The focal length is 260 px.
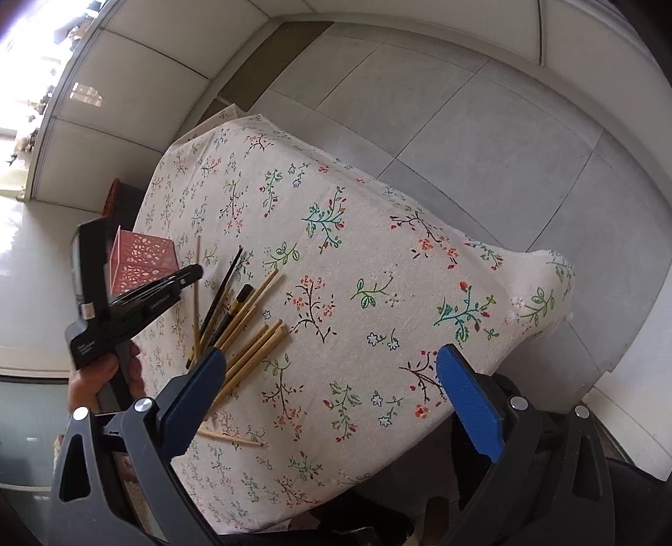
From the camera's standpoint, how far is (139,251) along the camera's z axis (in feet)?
0.988

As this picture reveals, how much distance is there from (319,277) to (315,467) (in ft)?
0.589

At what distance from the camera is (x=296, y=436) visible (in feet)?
0.686

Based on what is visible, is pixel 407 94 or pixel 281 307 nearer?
pixel 281 307

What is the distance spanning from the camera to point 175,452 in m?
0.059

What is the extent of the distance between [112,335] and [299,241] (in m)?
0.181

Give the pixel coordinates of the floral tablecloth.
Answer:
[379, 251]

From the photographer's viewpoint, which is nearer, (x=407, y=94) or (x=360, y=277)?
(x=360, y=277)

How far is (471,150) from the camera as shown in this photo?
1.304ft

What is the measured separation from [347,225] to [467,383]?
0.495ft

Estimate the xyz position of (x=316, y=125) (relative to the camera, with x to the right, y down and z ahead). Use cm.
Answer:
(-4.7, -37.6, 59.0)

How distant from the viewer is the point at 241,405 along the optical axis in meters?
0.250

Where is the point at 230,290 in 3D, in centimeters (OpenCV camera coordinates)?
(-11.7, 1.9, 27.4)

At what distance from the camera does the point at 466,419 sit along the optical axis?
7.9 centimetres

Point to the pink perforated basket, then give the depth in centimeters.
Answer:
(141, 260), 29.6 centimeters

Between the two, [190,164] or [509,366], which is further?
[190,164]

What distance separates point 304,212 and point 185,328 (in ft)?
0.807

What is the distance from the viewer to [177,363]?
1.095ft

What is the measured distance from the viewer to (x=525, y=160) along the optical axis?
1.126 feet
